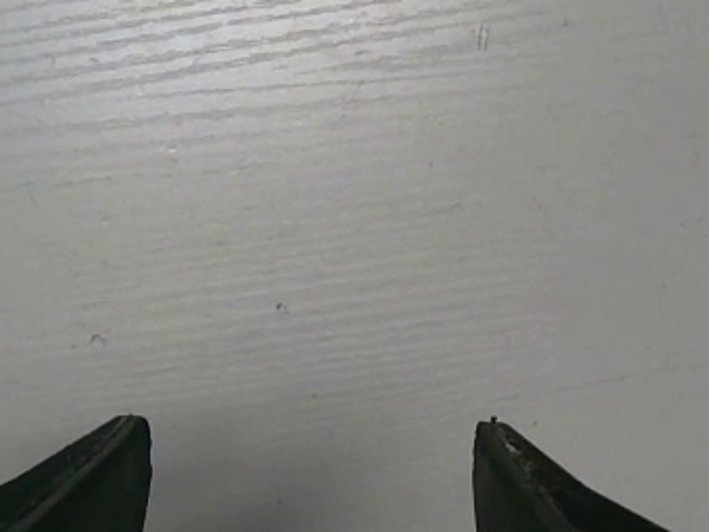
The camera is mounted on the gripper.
### I'd like the distance from the camera to the spot at pixel (597, 140). Measure in mm. Reply in plain English.
Close to 259 millimetres.

### What's the length of the vector from the spot at pixel (348, 520) to the spot at pixel (460, 225) in mm? Reply in plain English.
About 97 millimetres, straight-line.

### From the camera, how far is the spot at pixel (496, 310) in mm? Reply in plain English.
It's 257 millimetres away.

### Estimate how far from the lens the spot at pixel (460, 225) is. Measure in mm. Reply in plain English.
254 millimetres.

### Give an estimate of the distance between the spot at pixel (49, 435) and the spot at pixel (496, 310). Measure in mm. Reply in plain English.
About 139 millimetres.

### The spot at pixel (619, 130) is how far from the camera in mm? Reply in plain English.
Somewhere near 260 millimetres.

### How far apart, point to point, are the spot at pixel (288, 160) and the spot at pixel (619, 130) in mm? Reply in plain English.
I get 102 millimetres.

### What's the camera's distance to the spot at pixel (348, 520) in mm? Reply in plain English.
Its depth is about 253 millimetres.

